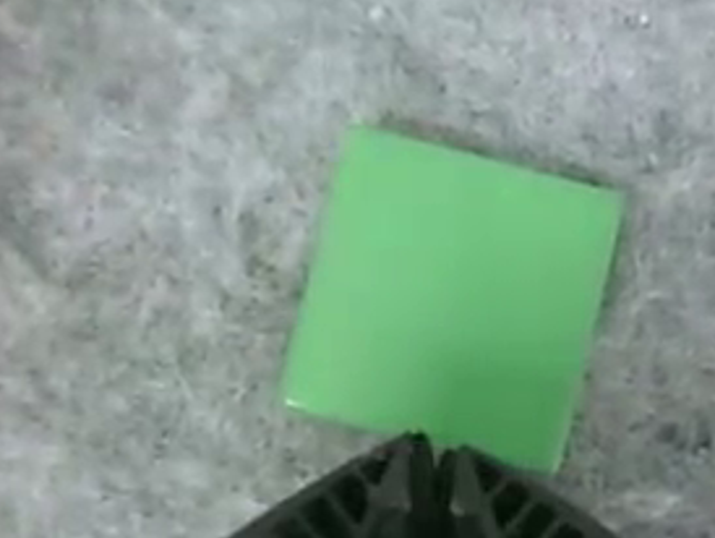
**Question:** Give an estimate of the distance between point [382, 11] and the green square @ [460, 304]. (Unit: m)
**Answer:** 0.038 m

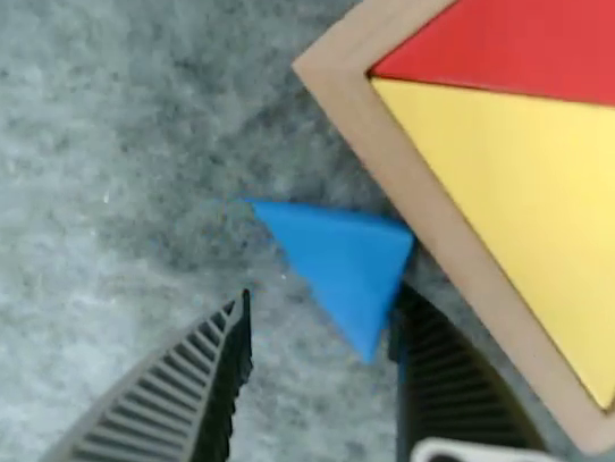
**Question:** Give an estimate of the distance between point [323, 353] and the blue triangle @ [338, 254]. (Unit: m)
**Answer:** 0.029 m

